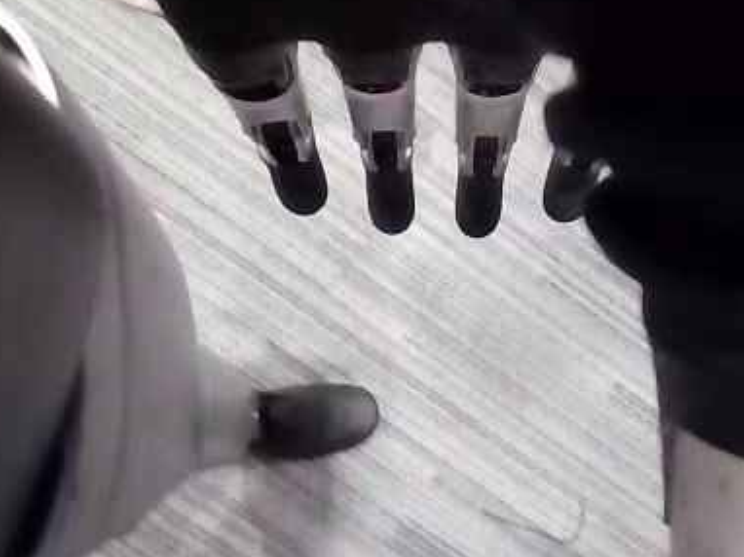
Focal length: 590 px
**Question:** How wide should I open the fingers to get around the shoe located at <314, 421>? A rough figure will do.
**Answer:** 6 centimeters.

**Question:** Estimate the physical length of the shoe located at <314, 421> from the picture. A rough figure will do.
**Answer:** 11 centimeters.

